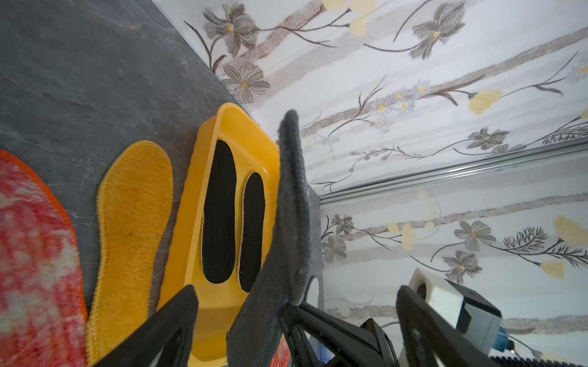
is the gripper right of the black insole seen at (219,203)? Yep
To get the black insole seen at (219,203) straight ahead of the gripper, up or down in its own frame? down
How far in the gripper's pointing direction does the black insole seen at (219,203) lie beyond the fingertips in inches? 9.1
